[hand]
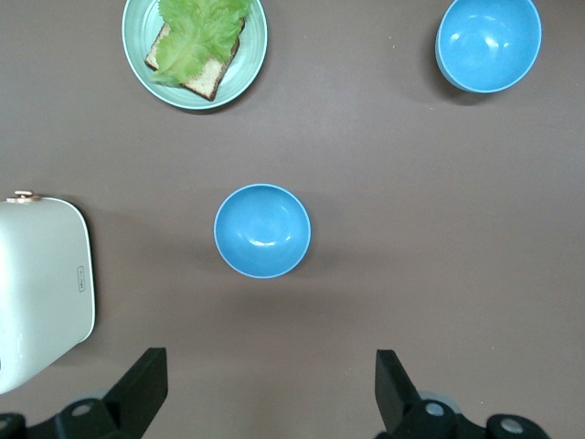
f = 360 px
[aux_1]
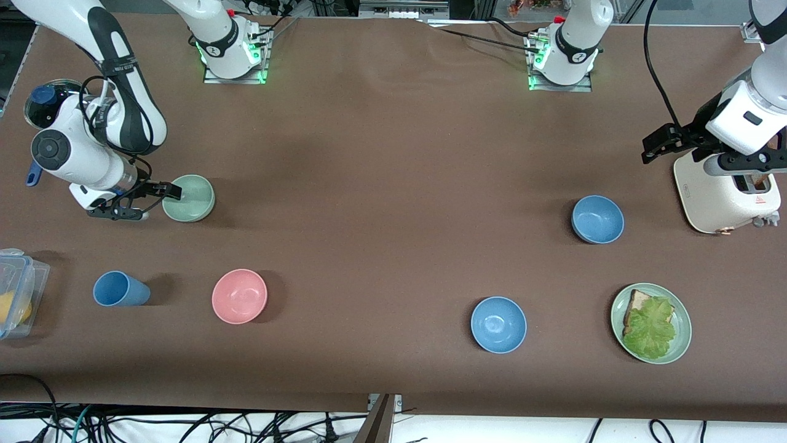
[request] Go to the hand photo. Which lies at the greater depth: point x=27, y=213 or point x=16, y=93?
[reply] point x=16, y=93
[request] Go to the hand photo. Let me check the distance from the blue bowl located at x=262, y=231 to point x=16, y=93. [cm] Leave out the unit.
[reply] 41.1
